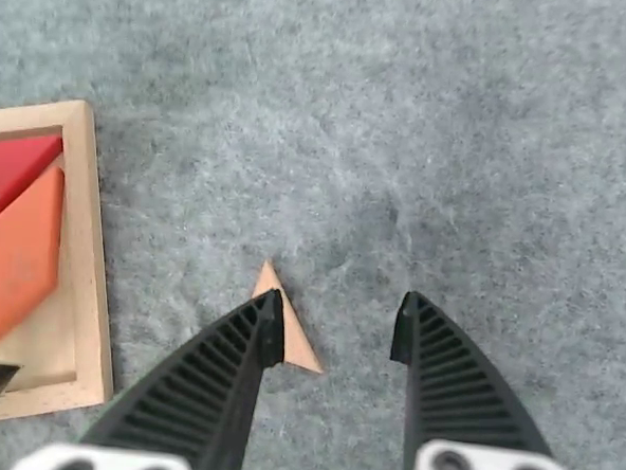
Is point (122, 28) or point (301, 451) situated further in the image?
point (122, 28)

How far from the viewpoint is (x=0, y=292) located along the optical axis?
0.18 m

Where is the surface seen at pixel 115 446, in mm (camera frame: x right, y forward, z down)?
(-31, 76, 33)

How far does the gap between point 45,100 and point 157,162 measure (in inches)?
2.22

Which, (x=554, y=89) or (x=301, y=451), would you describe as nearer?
(x=301, y=451)

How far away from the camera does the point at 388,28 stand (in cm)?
21.5

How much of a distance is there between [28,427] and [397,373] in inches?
5.62

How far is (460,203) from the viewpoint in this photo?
201 mm

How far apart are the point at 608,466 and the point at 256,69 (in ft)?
0.71

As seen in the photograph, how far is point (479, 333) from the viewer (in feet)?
0.63

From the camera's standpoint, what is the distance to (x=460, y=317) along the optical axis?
19.3cm

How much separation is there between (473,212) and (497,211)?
0.01m

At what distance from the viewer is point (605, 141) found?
0.21 metres

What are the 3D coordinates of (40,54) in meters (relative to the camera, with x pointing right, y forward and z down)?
(-0.120, 0.212, -0.079)

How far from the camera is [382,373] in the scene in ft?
0.62

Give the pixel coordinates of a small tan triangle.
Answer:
(290,333)

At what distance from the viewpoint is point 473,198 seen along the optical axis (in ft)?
0.66
